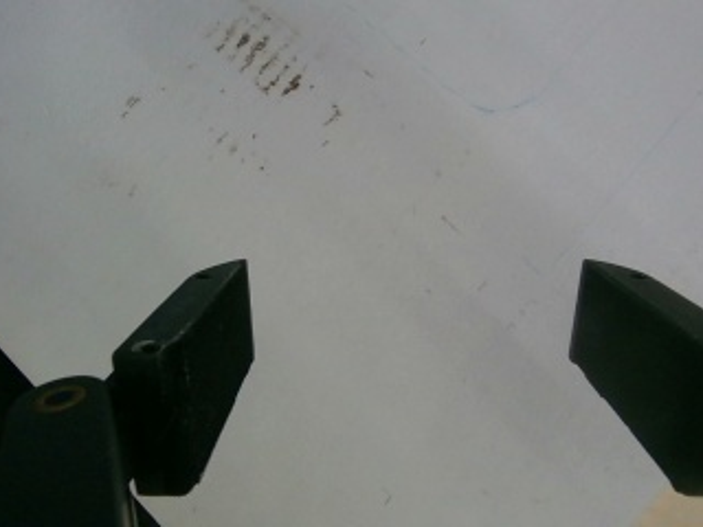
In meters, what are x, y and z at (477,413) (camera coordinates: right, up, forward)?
(0.069, -0.082, 0.258)

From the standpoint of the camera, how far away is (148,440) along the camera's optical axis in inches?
2.84

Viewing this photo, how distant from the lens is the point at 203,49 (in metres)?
0.305

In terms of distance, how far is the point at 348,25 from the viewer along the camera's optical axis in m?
0.298

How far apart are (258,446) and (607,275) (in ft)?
0.745

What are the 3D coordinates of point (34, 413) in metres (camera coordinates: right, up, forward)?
(-0.042, -0.020, 0.064)

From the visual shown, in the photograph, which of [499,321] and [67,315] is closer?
[499,321]

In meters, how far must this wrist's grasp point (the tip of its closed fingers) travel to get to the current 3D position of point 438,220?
0.170

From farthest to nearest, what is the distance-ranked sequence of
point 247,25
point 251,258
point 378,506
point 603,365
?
point 247,25 → point 251,258 → point 378,506 → point 603,365

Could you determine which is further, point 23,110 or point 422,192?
point 23,110

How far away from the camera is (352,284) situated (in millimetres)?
275

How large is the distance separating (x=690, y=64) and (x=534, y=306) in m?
0.173

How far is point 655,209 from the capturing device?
26.5 centimetres

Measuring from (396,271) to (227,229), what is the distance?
0.103 m

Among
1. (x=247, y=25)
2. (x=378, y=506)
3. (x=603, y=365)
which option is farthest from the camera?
(x=247, y=25)

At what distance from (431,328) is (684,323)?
196 mm

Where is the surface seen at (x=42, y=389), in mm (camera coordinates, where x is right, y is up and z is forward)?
(-44, -18, 69)

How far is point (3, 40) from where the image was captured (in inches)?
12.61

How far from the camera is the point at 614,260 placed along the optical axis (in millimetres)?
263

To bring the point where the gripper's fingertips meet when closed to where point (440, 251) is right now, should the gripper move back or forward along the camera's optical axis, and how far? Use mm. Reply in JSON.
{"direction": "forward", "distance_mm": 160}

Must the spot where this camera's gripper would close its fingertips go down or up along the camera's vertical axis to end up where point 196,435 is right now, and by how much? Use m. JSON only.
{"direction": "down", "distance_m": 0.021}

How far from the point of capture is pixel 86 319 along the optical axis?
28.9cm

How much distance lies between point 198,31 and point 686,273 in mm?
327

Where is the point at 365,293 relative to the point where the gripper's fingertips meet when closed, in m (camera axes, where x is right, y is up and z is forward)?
(-0.004, -0.011, 0.161)

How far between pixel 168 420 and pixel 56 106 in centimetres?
31.4

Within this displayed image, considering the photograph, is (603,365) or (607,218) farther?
(607,218)

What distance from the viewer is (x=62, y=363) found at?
287 mm
